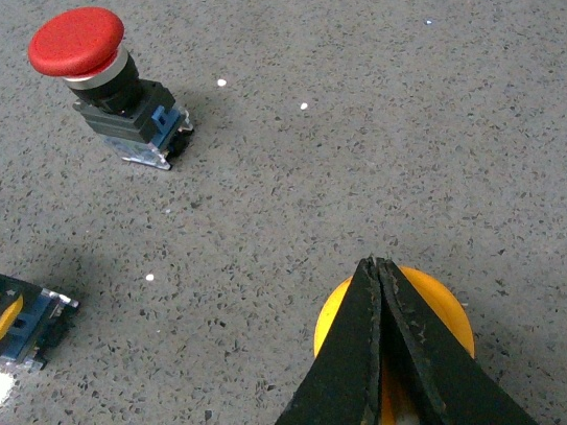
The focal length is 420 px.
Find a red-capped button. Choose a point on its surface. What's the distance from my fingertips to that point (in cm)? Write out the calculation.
Where the fingertips would meet: pixel (359, 272), depth ≈ 10.0 cm
Red-capped button: pixel (81, 39), depth ≈ 17.0 cm
Forward = object depth - fingertip depth = 17.0 - 10.0 = 7.0 cm
Right of the fingertips ≈ -10.9 cm
Down from the fingertips ≈ -8.0 cm
Straight-line distance = √(forward² + right² + down²) = √(7.0² + (-10.9)² + (-8.0)²) = 15.2 cm
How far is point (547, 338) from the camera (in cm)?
16.5
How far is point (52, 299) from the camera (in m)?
0.174
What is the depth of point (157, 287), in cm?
19.2
